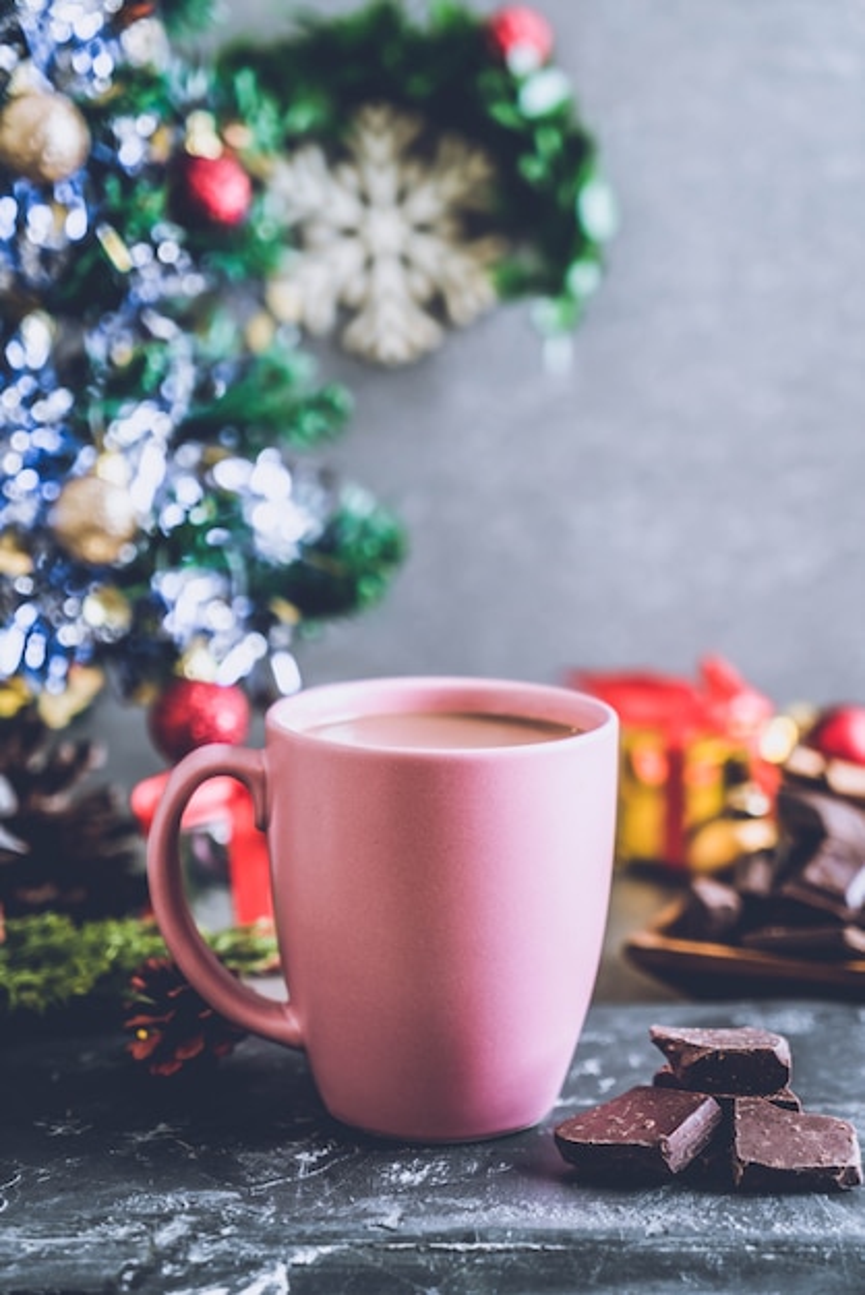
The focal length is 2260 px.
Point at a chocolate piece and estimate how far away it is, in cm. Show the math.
Pixel: (638, 1136)
Endpoints: (561, 1153), (721, 1116)
Size in pixels = √((721 - 561)² + (1153 - 1116)²) = 164 px
Physical size ≈ 3.8 cm
Depth = focal length · physical size / size in pixels = 2260 · 3.8 / 164 = 52.4 cm
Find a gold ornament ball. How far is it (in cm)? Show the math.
Pixel: (94, 520)
Endpoints: (75, 476), (114, 561)
Size in pixels = √((114 - 75)² + (561 - 476)²) = 94 px
Physical size ≈ 3.0 cm
Depth = focal length · physical size / size in pixels = 2260 · 3.0 / 94 = 72.1 cm
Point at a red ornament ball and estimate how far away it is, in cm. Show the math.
Pixel: (197, 716)
Endpoints: (147, 727), (249, 706)
Size in pixels = √((249 - 147)² + (727 - 706)²) = 104 px
Physical size ≈ 3.4 cm
Depth = focal length · physical size / size in pixels = 2260 · 3.4 / 104 = 73.9 cm
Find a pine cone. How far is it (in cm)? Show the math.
Pixel: (174, 1022)
Endpoints: (135, 973), (210, 1062)
Size in pixels = √((210 - 135)² + (1062 - 973)²) = 116 px
Physical size ≈ 3.0 cm
Depth = focal length · physical size / size in pixels = 2260 · 3.0 / 116 = 58.4 cm
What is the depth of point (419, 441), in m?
0.946
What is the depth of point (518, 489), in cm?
95.3
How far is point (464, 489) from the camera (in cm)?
95.2
